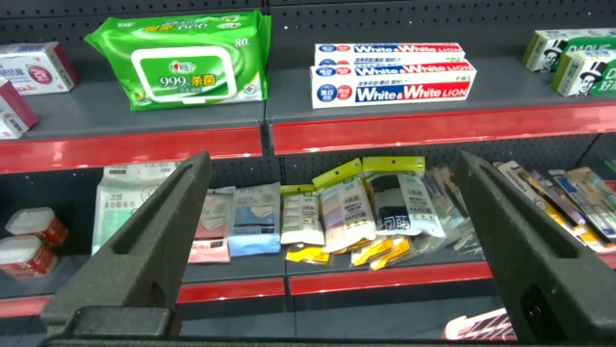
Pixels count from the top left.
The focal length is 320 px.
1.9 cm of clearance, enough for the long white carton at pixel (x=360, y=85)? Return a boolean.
false
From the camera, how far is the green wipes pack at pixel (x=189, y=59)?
roughly 37 cm
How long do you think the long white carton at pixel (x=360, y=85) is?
roughly 20 cm
